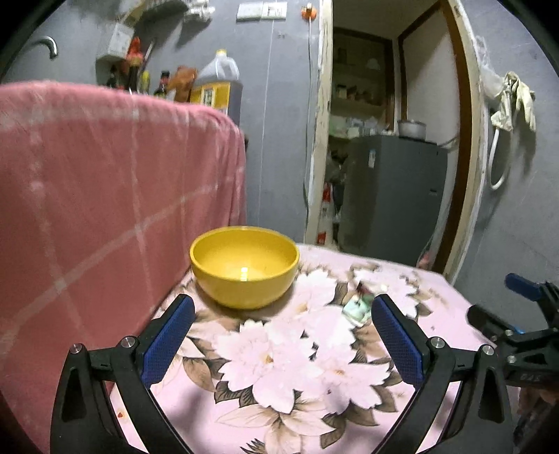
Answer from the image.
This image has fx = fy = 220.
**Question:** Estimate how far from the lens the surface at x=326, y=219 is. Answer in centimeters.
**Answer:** 162.8cm

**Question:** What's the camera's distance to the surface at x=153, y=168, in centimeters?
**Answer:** 18.4cm

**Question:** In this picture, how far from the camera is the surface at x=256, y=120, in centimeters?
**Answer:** 59.3cm

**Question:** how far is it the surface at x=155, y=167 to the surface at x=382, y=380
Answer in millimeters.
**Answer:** 316mm

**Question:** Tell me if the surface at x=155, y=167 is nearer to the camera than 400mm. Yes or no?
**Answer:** yes

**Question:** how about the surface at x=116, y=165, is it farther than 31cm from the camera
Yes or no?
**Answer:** no

